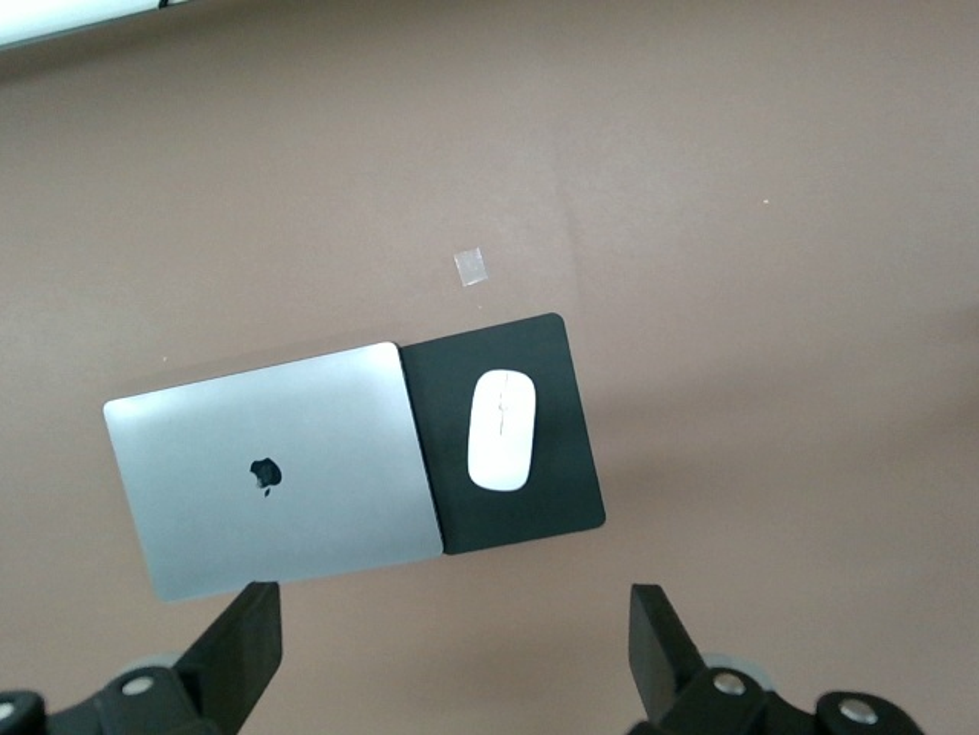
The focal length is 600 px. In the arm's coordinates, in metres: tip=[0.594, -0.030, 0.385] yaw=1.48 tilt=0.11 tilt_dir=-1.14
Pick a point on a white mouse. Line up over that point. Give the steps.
White mouse: pixel (505, 397)
Going straight down, the gripper lands at: (524, 381)
Offset right in the image ~ -0.017 m
Offset up in the image ~ -0.014 m
Image right, in the arm's axes = (cos(yaw), sin(yaw)) = (cos(1.48), sin(1.48)) = (0.091, 0.996)
Image up, in the arm's axes = (-sin(yaw), cos(yaw)) = (-0.996, 0.091)
Move = offset right * image right + offset up * image up = -0.017 * (0.091, 0.996) + (-0.014) * (-0.996, 0.091) = (0.012, -0.018) m
New position = tip + move = (0.594, -0.030) + (0.012, -0.018) = (0.606, -0.048) m
Length of the move = sqrt(0.012**2 + (-0.018)**2) = 0.022 m
Lined up already (within 0.02 m)? 0.022 >= 0.02, so no
